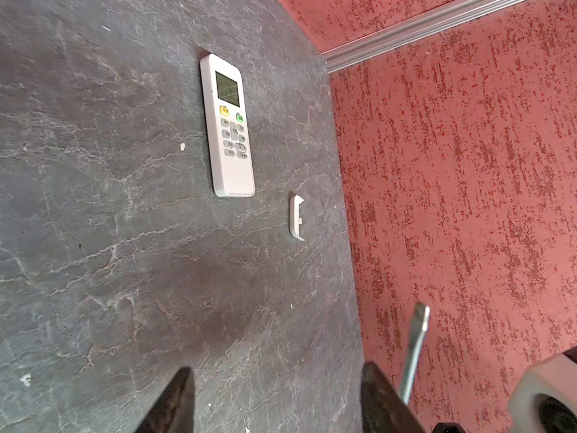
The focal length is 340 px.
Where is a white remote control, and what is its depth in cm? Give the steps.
Pixel: (229, 146)
Opposite edges: (220, 57), (235, 196)
Span in the image = sqrt((235 - 220)^2 + (196 - 57)^2) = 140 px
Real span: about 13.1 cm
Depth = focal length * real span / span in the image = 340 * 13.1 / 140 = 31.8 cm
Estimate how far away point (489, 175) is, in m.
0.624
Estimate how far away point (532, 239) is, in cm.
58.4
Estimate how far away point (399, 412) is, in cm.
7.4
